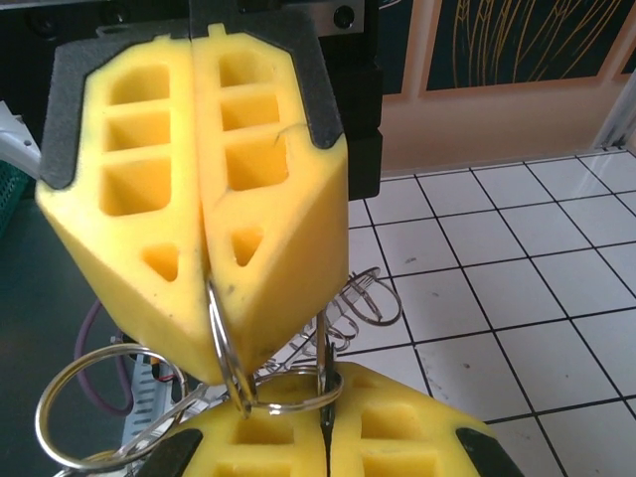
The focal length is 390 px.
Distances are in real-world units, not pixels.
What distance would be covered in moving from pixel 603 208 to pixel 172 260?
28.69 inches

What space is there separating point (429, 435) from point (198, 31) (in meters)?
0.087

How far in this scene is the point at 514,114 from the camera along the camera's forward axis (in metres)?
0.705

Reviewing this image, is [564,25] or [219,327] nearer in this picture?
[219,327]

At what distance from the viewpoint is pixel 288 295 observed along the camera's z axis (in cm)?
6.2

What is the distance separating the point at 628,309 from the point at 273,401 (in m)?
0.578

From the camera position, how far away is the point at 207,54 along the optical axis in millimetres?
76

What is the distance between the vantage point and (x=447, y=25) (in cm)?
57.9

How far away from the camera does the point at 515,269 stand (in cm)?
53.6

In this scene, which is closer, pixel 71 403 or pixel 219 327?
pixel 219 327

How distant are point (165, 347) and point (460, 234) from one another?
571 mm

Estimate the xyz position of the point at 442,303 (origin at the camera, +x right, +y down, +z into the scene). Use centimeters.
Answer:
(16.0, 7.8, 50.2)

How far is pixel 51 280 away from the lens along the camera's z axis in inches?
21.55

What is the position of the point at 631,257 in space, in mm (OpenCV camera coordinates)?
(438, 21, 543)

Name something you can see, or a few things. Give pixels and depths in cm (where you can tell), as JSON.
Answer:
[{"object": "white-tiled bench", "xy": [497, 298], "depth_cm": 50.6}, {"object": "peach wall", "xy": [477, 129], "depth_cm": 71.4}, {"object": "keyring", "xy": [350, 308]}]

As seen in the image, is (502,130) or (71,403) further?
(502,130)

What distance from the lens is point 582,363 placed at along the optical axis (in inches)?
17.44

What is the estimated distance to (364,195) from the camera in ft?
0.453
